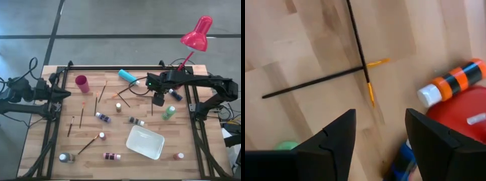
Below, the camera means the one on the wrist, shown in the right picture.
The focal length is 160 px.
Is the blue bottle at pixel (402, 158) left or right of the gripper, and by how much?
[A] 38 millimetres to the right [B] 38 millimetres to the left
A
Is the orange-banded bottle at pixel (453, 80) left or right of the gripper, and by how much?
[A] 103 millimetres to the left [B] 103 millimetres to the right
B
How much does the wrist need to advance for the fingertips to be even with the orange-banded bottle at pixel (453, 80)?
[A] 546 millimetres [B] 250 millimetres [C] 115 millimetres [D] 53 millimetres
C
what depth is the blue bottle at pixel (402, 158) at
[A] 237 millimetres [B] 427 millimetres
A
